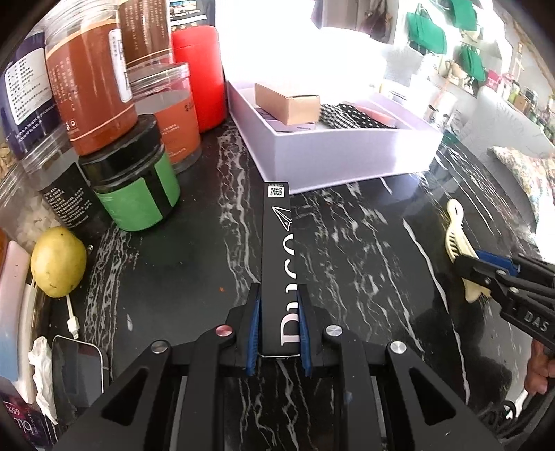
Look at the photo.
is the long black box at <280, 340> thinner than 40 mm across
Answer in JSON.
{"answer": true}
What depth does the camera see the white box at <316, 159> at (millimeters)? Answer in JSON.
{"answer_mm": 163}
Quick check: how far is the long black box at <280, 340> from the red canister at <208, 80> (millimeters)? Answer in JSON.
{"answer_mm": 281}
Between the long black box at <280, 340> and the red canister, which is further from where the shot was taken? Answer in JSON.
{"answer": "red canister"}
